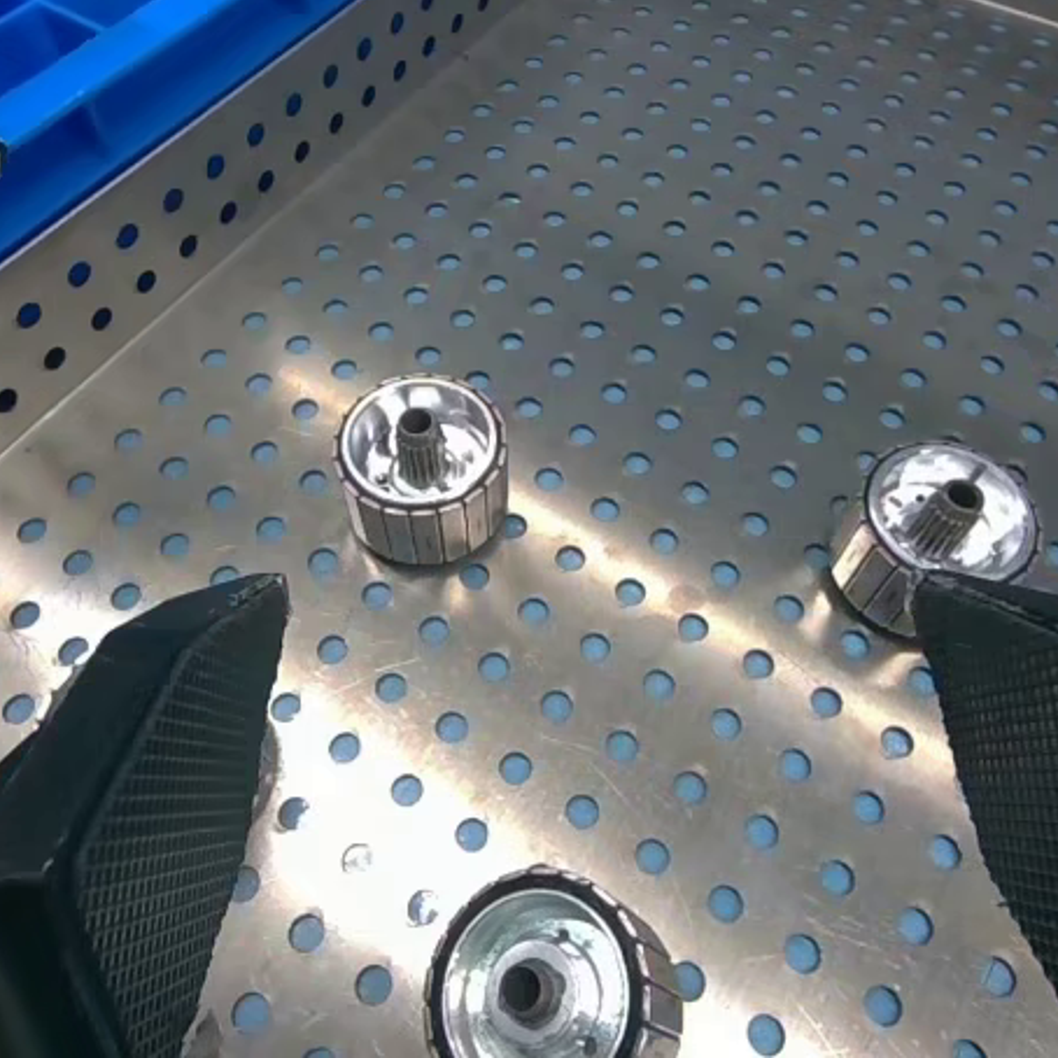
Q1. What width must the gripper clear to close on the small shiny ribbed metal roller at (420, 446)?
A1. 41 mm.

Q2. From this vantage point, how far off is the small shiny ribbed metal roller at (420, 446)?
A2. 215 mm.

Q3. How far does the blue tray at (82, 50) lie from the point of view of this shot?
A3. 234 mm.

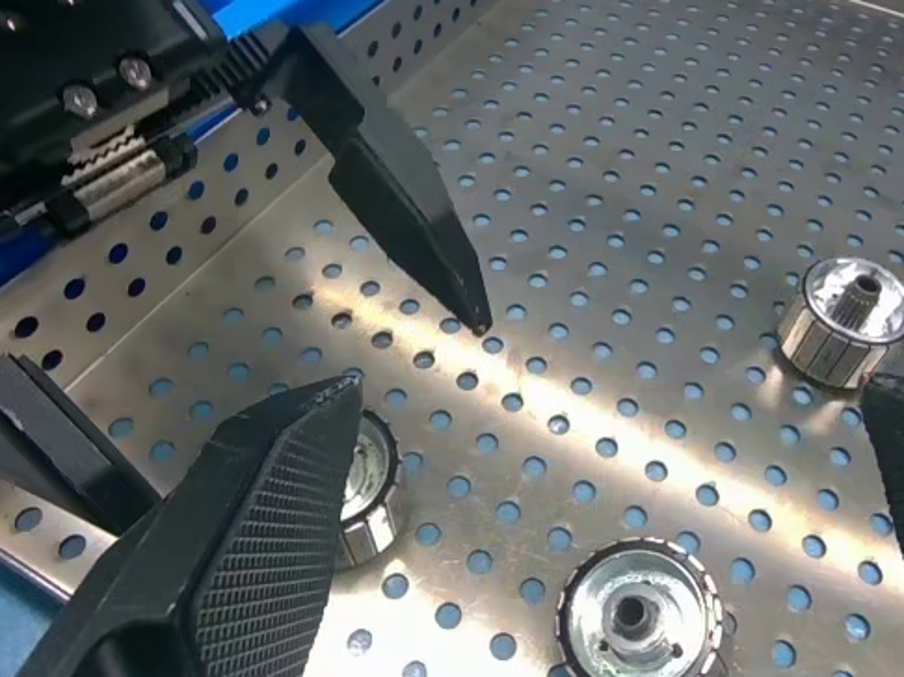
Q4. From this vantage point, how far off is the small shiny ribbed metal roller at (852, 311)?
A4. 251 mm.

